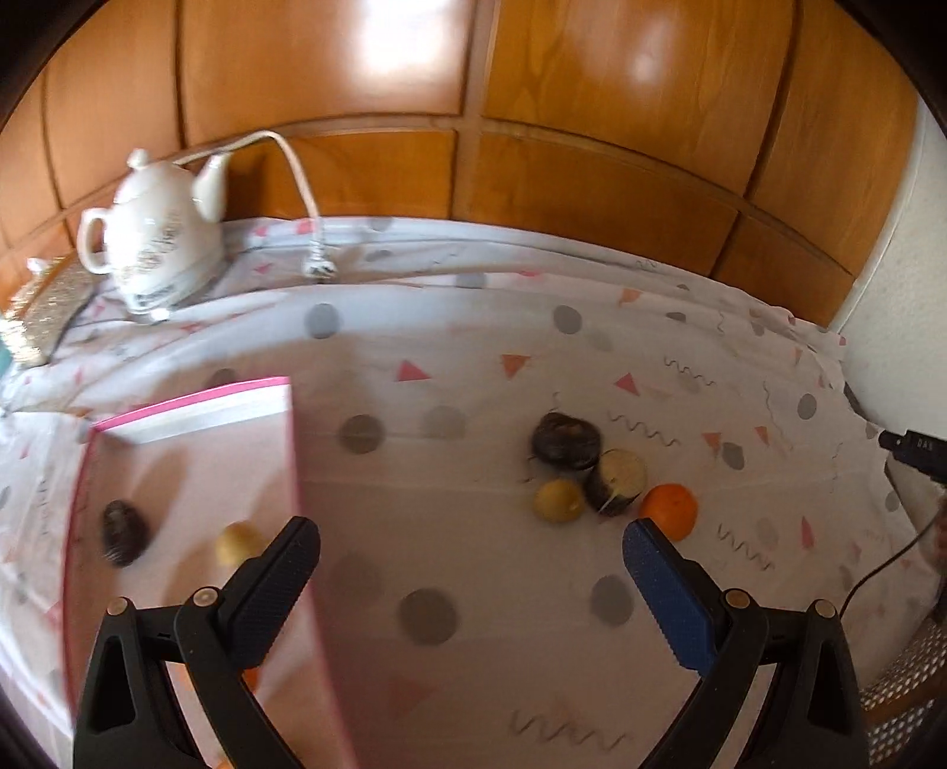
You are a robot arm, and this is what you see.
Q1. How far off is the white ceramic kettle at (179, 260) from the small yellow fruit at (557, 503)? Round it.
A1. about 41 cm

Q2. Ignore everything else; how wide is the dark round fruit at (567, 442)? Round it.
A2. about 4 cm

Q3. what depth is the white ceramic kettle at (179, 260) at
Round it.
A3. about 26 cm

Q4. Can you tell how far the dark round fruit at (567, 442) is from the camera? Round it.
A4. about 21 cm

Q5. Estimate the distance that separates the dark round fruit at (567, 442) and the shallow pink-rimmed box at (208, 460). Round it.
A5. about 23 cm

